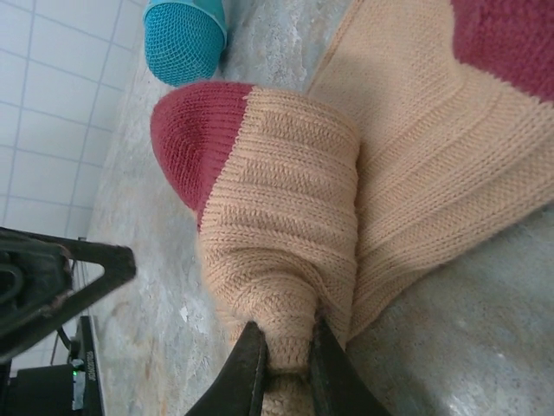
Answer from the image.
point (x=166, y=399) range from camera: 20.6 centimetres
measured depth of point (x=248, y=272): 8.5 centimetres
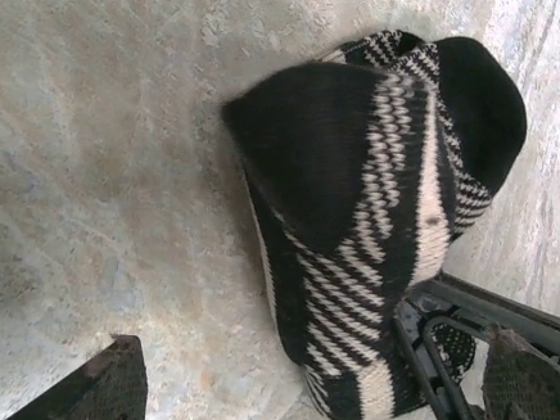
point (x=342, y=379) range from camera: 15.4 centimetres
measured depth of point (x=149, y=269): 13.6 centimetres
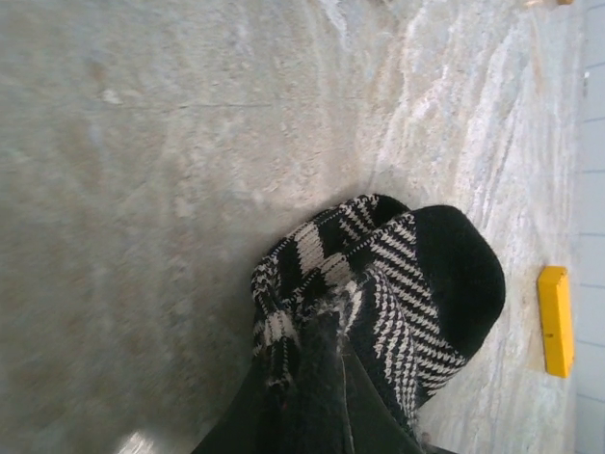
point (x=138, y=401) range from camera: 8.8 centimetres
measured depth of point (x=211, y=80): 10.0 centimetres
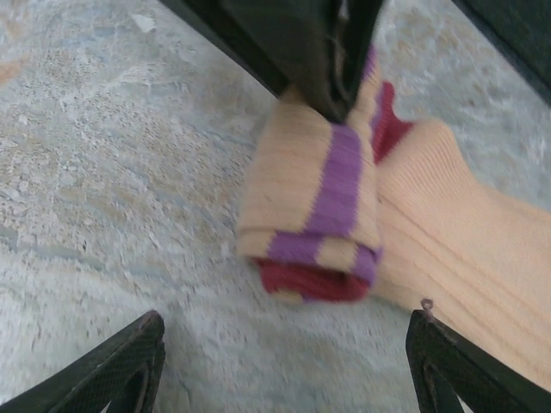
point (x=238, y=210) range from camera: 13.0 centimetres
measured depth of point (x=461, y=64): 22.0 centimetres
